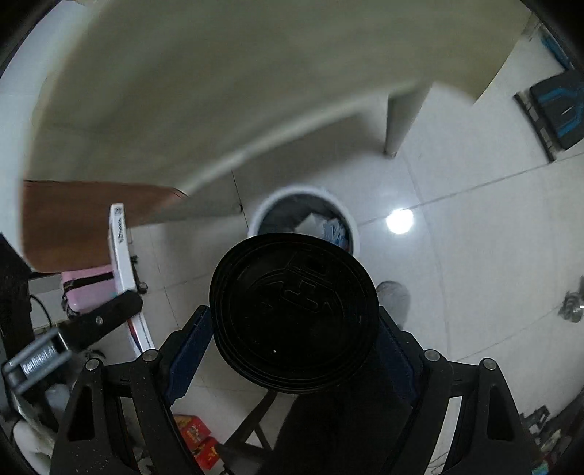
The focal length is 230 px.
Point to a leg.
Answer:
(402, 121)

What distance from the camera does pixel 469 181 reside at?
0.528 meters

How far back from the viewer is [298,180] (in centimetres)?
72.6

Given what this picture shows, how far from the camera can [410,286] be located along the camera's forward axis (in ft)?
2.077

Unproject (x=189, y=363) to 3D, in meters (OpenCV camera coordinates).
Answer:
(-0.041, 0.048, 0.078)

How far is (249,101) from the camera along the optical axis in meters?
0.156

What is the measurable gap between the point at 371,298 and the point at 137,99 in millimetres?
193

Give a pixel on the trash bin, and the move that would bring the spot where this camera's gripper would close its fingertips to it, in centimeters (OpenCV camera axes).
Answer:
[303,216], offset (3.8, -12.8, 50.3)

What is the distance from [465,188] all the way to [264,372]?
76.1cm

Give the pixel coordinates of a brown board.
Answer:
(80, 216)

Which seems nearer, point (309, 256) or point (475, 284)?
point (309, 256)

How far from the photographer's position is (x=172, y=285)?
0.985m

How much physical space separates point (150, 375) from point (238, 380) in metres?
1.037

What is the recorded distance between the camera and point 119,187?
0.202 meters

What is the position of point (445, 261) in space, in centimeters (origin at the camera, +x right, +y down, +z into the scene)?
(48.6, 3.9, 58.5)

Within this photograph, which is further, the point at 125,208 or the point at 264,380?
the point at 125,208

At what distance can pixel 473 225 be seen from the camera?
538mm

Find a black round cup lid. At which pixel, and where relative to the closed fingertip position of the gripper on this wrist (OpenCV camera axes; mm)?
[294,311], offset (1, -6, -22)

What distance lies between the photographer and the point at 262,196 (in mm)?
775

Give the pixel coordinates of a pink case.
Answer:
[88,289]

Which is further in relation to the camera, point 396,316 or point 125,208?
point 396,316
